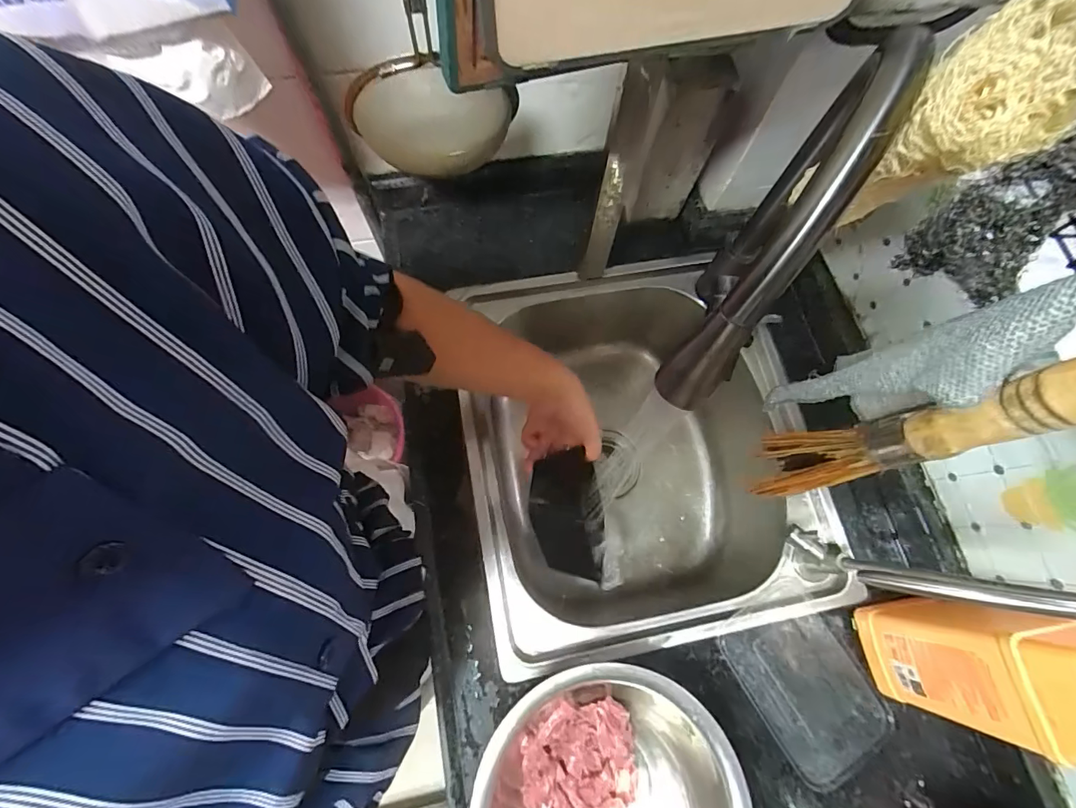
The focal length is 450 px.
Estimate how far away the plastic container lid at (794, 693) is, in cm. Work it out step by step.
Endpoints: (736, 632), (839, 787)
Real size ≈ 19.2 cm
Size in pixels = √((839 − 736)² + (787 − 632)²) = 186 px
Depth = focal length × real size / size in pixels = 450 × 19.2 / 186 = 46.5 cm
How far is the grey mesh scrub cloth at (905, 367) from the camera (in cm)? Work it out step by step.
Endpoints: (766, 408), (1075, 290)
Real size ≈ 19.3 cm
Size in pixels = √((1075 − 766)² + (408 − 290)²) = 331 px
Depth = focal length × real size / size in pixels = 450 × 19.3 / 331 = 26.2 cm
